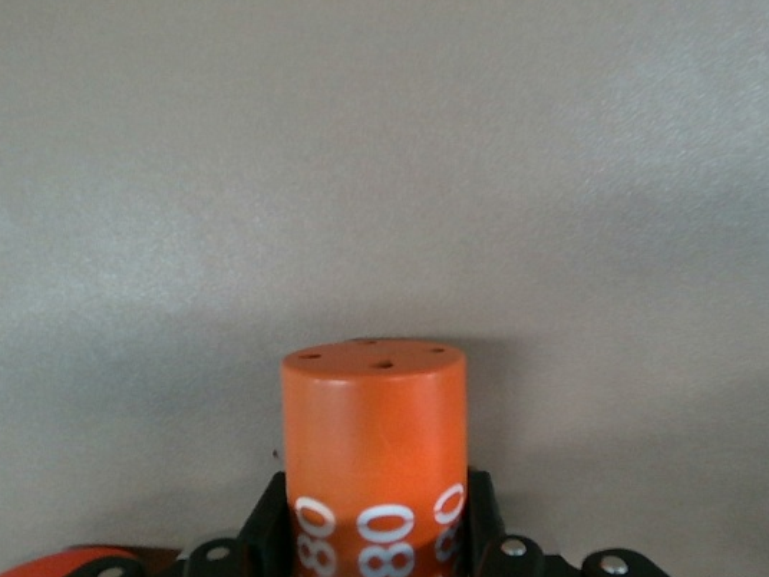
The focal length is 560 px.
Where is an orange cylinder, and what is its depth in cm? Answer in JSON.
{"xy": [373, 408], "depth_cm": 12.0}
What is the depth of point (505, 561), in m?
0.11
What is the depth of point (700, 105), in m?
0.14
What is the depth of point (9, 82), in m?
0.16
